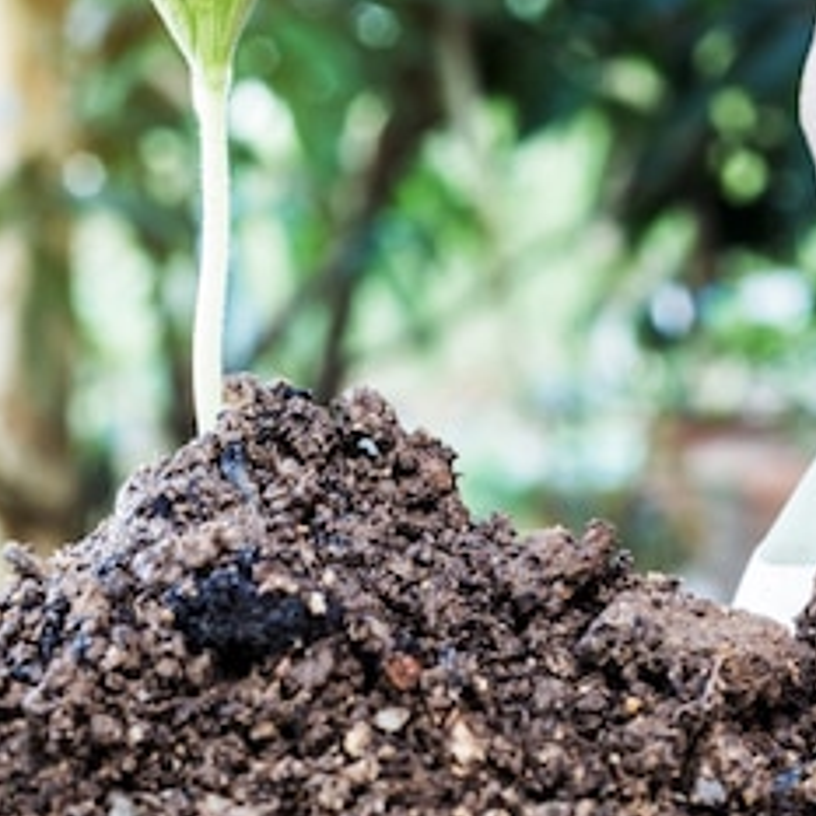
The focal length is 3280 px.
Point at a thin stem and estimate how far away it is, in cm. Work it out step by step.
Location: (211, 246)
Endpoints: (208, 432), (215, 71)
Apparent size = √((215 - 208)² + (432 - 71)²) = 361 px
Actual size ≈ 3.8 cm
Depth = focal length × actual size / apparent size = 3280 × 3.8 / 361 = 34.5 cm
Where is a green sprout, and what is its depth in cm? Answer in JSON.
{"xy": [211, 29], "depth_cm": 34.1}
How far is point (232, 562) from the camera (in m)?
0.299
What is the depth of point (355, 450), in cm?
32.8
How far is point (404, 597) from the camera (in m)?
0.309
